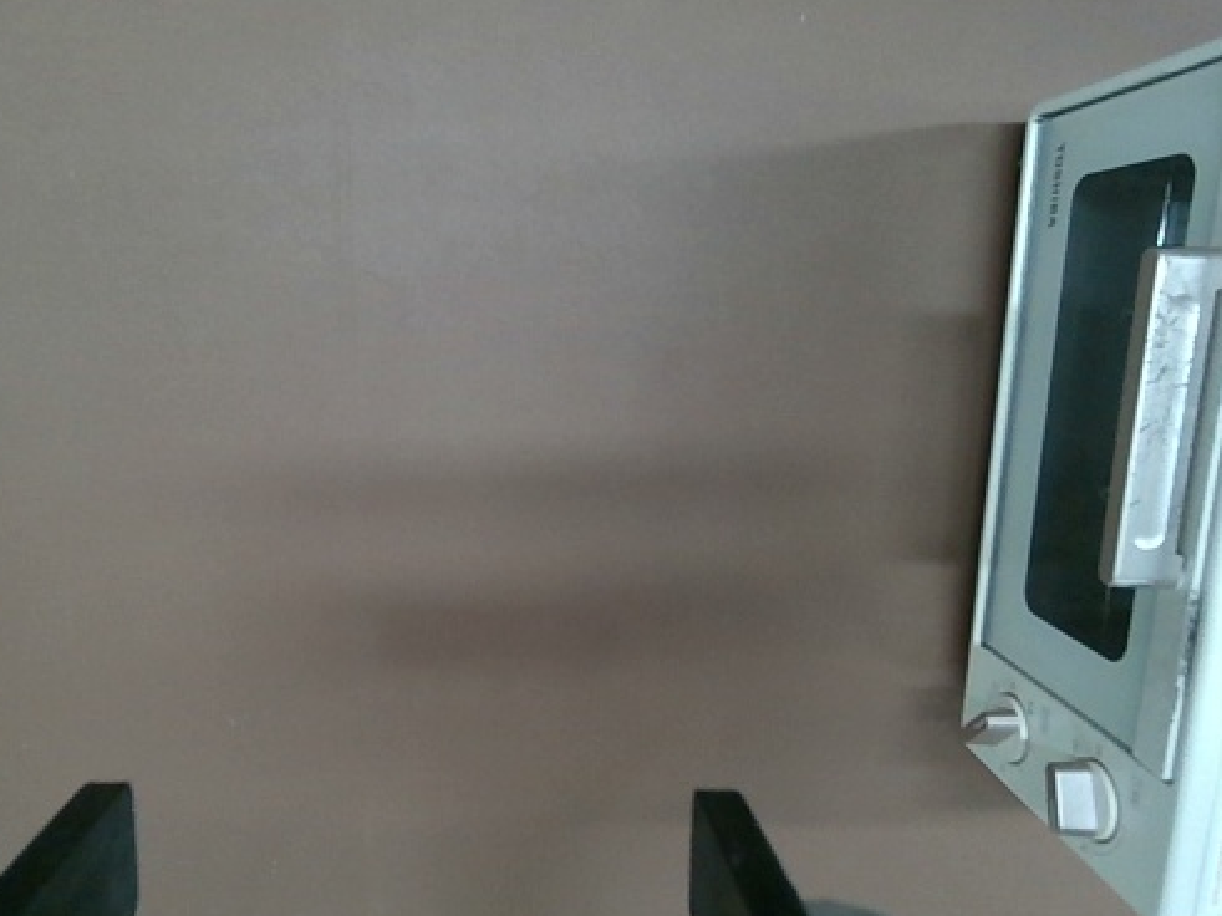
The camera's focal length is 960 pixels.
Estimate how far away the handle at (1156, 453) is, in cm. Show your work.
Real span ≈ 13.2 cm
Opposite edges: (1136, 585), (1188, 250)
Apparent span = √((1188 - 1136)² + (585 - 250)²) = 339 px
Distance from the camera = focal length · real span / apparent span = 960 · 13.2 / 339 = 37.4 cm
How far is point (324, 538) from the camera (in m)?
0.577
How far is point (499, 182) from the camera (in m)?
0.542
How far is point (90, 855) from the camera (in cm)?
12.4
